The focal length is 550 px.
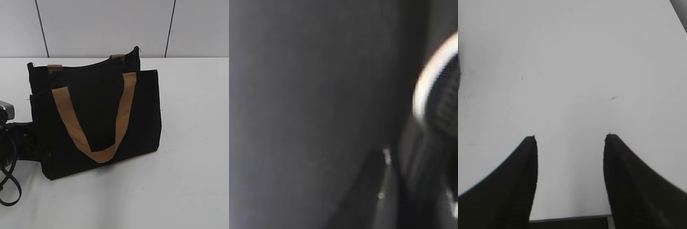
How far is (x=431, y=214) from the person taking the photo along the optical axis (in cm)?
9.7

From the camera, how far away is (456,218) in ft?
0.296

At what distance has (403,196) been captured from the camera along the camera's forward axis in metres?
0.102

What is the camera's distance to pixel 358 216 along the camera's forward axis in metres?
0.092

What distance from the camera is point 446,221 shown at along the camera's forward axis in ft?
0.298

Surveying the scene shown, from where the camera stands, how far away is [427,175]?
0.338 ft
